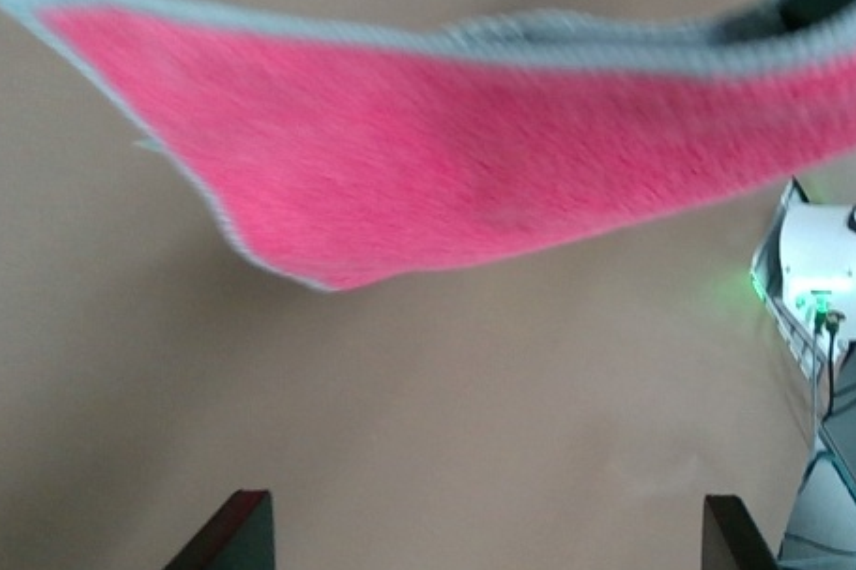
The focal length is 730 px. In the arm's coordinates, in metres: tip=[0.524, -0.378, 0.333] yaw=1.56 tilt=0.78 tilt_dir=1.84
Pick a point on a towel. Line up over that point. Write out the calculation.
Towel: pixel (357, 152)
Going straight down, the gripper lands at: (107, 397)
Error right in the picture ≈ 0.021 m
Error up in the picture ≈ 0.102 m
Picture right, in the arm's axes = (cos(yaw), sin(yaw)) = (cos(1.56), sin(1.56)) = (0.011, 1.000)
Picture up, in the arm's axes = (-sin(yaw), cos(yaw)) = (-1.000, 0.011)
Move = error right × picture right + error up × picture up = 0.021 × (0.011, 1.000) + 0.102 × (-1.000, 0.011) = (-0.102, 0.022) m
Target = tip + move = (0.524, -0.378) + (-0.102, 0.022) = (0.422, -0.356) m
Length of the move = √((-0.102)² + 0.022²) = 0.104 m
Lined up before the move (within 0.02 m)? 0.104 ≥ 0.02, so no
